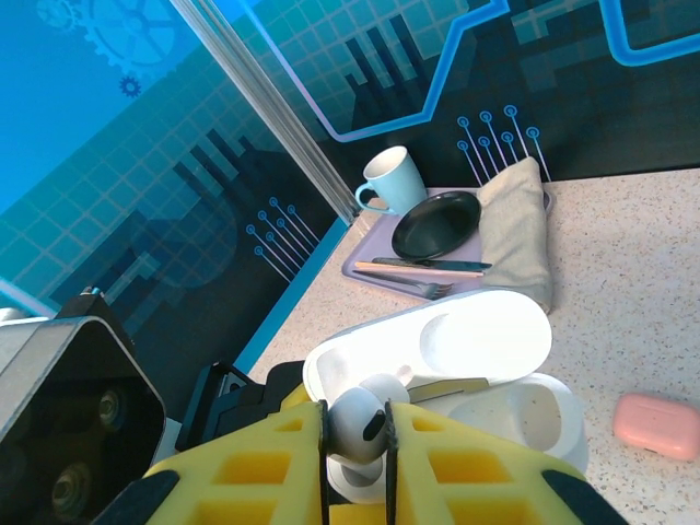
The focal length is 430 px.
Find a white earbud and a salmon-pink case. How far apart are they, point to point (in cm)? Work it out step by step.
White earbud: at (358, 418), depth: about 8.5 cm
Salmon-pink case: at (656, 424), depth: about 33.3 cm
Offset across the image: about 25.7 cm
Depth offset = 33.3 - 8.5 = 24.8 cm
Distance = sqrt(offset across the image^2 + depth offset^2) = sqrt(25.7^2 + 24.8^2) = 35.7 cm
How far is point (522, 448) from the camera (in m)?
0.068
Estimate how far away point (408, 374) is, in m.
0.110
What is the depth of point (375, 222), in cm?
79.6
